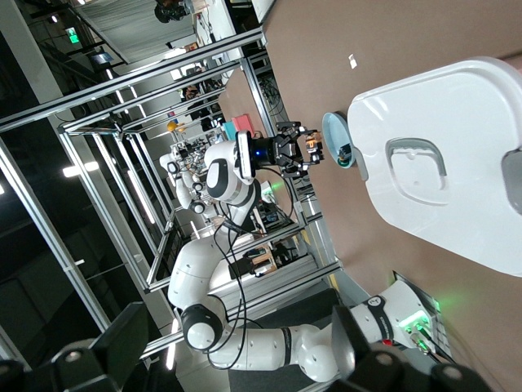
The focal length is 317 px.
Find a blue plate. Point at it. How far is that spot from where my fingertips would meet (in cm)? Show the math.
Where the fingertips would meet: at (242, 312), depth: about 16.4 cm
Blue plate: at (332, 135), depth: about 103.7 cm
Ahead = object depth - fingertip depth = 103.7 - 16.4 = 87.3 cm
Right of the fingertips: about 24.0 cm
Down from the fingertips: about -26.4 cm
Distance = sqrt(ahead^2 + right^2 + down^2) = sqrt(87.3^2 + 24.0^2 + (-26.4)^2) = 94.3 cm
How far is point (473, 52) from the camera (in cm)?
44.9
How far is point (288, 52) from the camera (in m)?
1.140
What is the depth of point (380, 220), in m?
0.956
